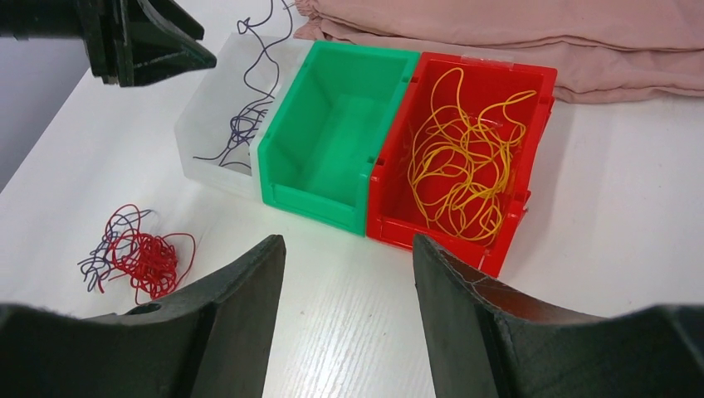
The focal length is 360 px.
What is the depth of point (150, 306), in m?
0.077
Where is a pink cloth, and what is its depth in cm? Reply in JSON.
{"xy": [622, 46], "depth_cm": 35.3}
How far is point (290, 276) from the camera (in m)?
0.375
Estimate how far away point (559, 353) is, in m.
0.048
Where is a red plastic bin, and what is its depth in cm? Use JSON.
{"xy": [495, 79], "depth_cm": 32.1}
